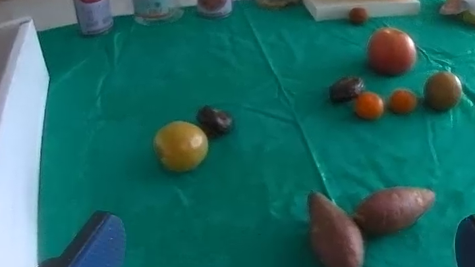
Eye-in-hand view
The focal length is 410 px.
Sweeping your gaze from the left side of the picture, which of the green-brown round fruit at (444,91) or the dark wrinkled fruit at (217,123) would you notice earlier? Answer in JSON.
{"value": "the dark wrinkled fruit"}
For someone standing across from the camera and looking straight back at it, is the dark wrinkled fruit at (217,123) to the right or left of the green-brown round fruit at (444,91)? Answer in JSON.
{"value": "right"}
Reading the picture downward from its upper edge, which comes last, the yellow fruit at (180,144) or the green-brown round fruit at (444,91)? Answer in JSON.
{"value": "the yellow fruit"}
